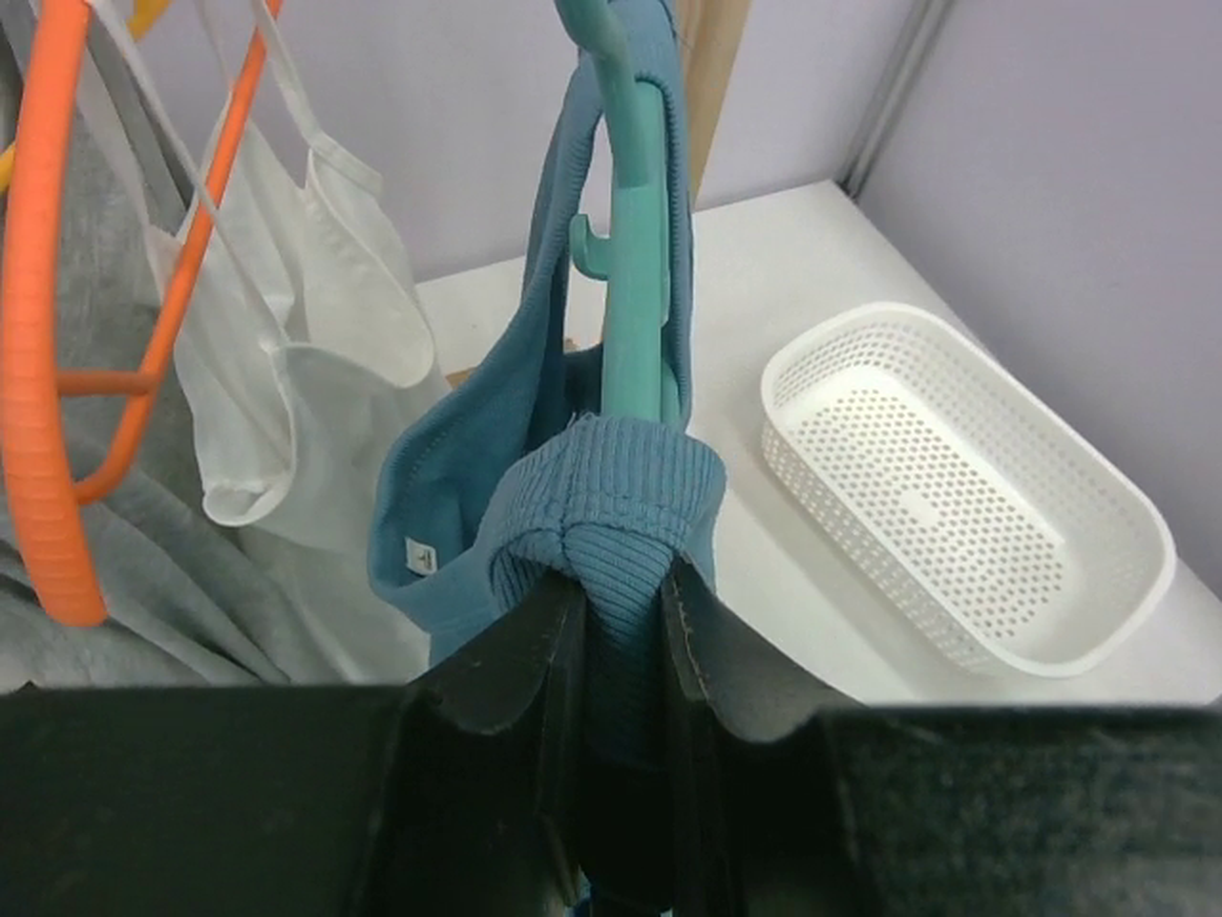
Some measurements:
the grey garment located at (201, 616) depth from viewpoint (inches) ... 12.0
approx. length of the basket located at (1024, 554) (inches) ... 14.0
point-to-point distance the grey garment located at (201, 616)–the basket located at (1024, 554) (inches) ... 26.7
